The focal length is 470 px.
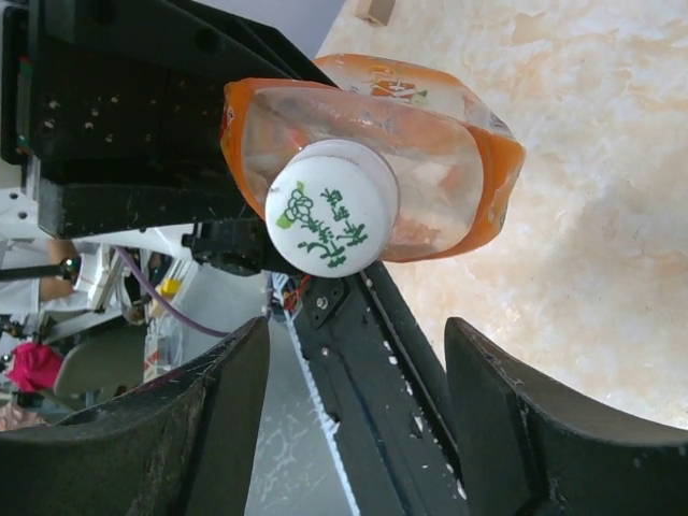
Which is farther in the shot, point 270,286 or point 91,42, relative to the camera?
point 270,286

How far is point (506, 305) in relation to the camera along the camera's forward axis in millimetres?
348

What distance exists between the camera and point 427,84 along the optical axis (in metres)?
0.225

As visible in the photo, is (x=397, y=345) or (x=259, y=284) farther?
(x=259, y=284)

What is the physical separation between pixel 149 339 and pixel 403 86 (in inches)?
35.12

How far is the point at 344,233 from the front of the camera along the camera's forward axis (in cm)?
10.4

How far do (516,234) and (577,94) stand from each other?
0.112 meters

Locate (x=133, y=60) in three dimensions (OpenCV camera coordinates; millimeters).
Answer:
(-72, -68, 164)

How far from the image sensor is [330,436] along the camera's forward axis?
0.479m

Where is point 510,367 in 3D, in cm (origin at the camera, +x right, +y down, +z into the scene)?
(3.7, 2.4, 10.0)

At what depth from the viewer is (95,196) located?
164 mm

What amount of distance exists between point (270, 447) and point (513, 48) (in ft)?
1.649

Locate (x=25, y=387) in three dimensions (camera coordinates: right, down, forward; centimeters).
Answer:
(-170.0, 69.4, 255.5)

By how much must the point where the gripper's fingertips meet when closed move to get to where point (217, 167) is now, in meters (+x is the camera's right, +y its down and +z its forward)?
(-0.060, -0.062, 0.060)

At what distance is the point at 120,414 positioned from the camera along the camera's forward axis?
0.076 metres

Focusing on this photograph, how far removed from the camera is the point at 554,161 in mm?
337

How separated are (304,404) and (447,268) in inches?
9.47

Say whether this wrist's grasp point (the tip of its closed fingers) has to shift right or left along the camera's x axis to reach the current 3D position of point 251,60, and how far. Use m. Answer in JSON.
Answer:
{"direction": "left", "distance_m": 0.037}

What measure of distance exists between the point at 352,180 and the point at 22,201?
1.462 feet

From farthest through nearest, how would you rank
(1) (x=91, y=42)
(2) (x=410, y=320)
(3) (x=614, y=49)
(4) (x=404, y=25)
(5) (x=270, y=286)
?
(5) (x=270, y=286) → (4) (x=404, y=25) → (2) (x=410, y=320) → (3) (x=614, y=49) → (1) (x=91, y=42)

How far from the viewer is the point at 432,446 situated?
37.8 centimetres

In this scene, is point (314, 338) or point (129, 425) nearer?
point (129, 425)

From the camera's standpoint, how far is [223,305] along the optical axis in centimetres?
76.4

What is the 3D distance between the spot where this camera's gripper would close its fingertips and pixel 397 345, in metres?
0.296

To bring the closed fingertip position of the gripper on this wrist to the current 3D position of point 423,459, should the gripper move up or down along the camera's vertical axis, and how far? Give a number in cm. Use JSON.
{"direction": "down", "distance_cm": 14.7}

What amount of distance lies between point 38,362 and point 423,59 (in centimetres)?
284.9

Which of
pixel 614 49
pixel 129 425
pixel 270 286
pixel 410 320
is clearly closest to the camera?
pixel 129 425
